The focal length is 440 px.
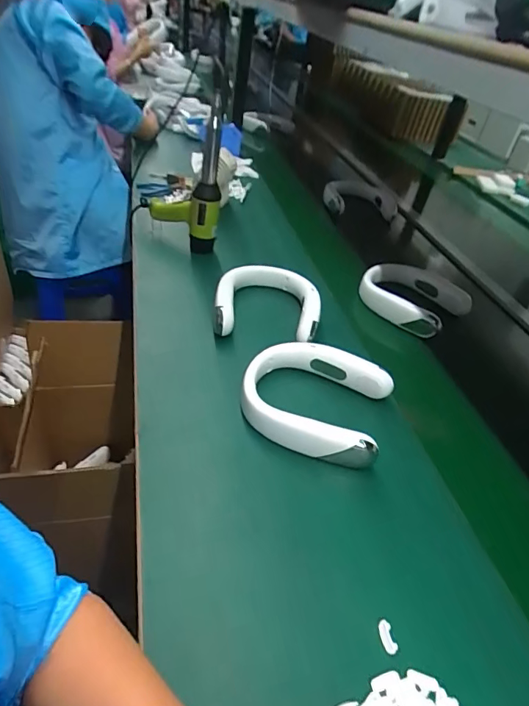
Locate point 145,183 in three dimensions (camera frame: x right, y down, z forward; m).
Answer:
(-0.266, -0.377, 0.973)

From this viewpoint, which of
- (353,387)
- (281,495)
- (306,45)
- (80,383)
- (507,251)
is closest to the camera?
(281,495)

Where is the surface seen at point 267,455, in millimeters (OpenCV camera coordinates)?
(3, 134, 570)

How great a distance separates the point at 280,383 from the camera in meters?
0.65

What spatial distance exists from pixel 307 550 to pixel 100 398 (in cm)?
75.8

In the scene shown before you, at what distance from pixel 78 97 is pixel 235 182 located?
0.37 meters

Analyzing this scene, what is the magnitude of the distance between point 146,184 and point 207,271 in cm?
28.4

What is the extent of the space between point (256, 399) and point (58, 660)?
0.34 meters

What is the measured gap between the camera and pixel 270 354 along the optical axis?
65.5cm

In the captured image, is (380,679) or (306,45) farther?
(306,45)

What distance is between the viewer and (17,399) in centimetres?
106.8

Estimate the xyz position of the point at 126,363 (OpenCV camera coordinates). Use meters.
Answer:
(-0.326, 0.025, 1.030)

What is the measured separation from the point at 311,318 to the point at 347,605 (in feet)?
1.35

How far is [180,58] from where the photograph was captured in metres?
1.08

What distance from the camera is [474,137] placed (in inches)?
63.35

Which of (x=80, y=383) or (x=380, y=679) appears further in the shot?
(x=80, y=383)

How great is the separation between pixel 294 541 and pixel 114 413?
0.75 meters

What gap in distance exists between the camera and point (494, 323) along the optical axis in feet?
5.83

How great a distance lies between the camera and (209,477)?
0.54 meters

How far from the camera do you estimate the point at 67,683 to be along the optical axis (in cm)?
29.9

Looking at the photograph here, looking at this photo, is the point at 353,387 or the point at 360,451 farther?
the point at 353,387

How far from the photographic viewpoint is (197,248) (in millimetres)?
872

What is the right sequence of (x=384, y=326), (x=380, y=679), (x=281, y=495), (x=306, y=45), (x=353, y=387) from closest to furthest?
1. (x=380, y=679)
2. (x=281, y=495)
3. (x=353, y=387)
4. (x=384, y=326)
5. (x=306, y=45)
